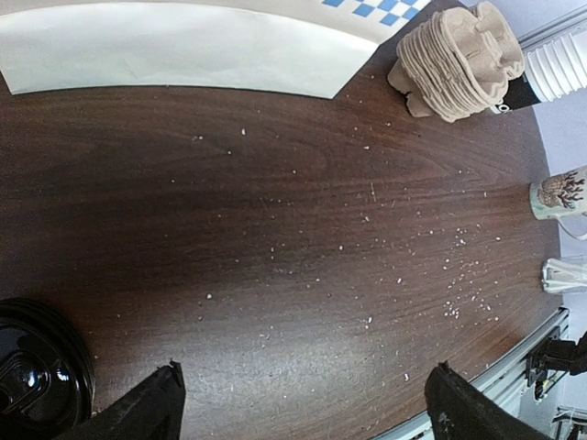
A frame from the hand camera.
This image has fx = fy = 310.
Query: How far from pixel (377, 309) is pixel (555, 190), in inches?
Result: 17.3 inches
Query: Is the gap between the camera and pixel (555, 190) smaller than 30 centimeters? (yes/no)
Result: no
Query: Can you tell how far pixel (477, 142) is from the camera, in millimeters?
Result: 397 millimeters
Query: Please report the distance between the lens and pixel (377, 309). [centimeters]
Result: 26.8 centimeters
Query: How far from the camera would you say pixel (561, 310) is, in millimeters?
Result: 539 millimeters
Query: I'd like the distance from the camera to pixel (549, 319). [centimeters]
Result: 48.8 centimeters
